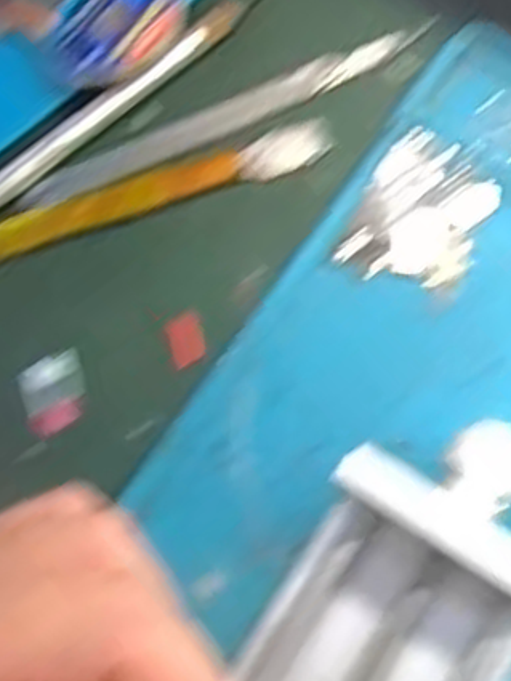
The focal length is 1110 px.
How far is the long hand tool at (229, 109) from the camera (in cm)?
34.1
